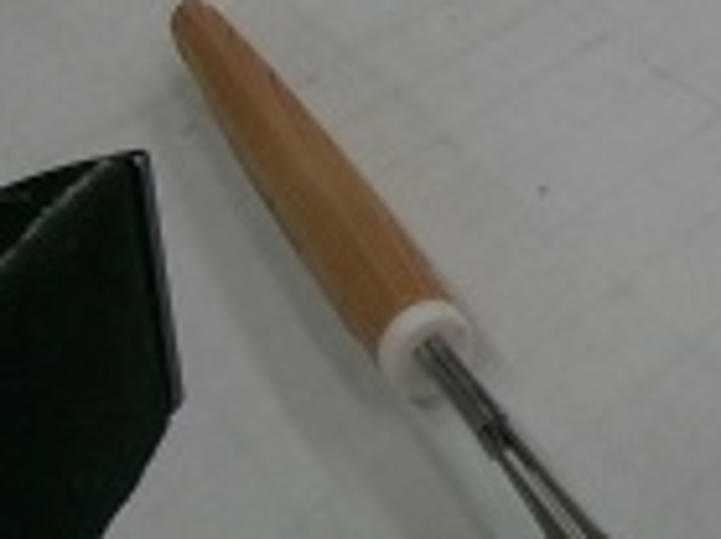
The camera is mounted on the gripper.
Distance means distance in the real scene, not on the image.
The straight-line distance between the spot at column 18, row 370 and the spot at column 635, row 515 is 12.7 centimetres.
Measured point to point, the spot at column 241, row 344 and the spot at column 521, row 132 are 7.4 centimetres apart.
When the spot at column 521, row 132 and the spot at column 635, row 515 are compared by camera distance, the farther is the spot at column 521, row 132.
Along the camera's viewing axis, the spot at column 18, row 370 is 7.7 centimetres out.
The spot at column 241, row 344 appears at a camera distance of 22.3 centimetres.
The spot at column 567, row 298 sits 21.2 centimetres from the camera.
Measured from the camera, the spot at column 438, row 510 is 19.1 centimetres away.
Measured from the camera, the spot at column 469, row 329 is 21.2 centimetres away.
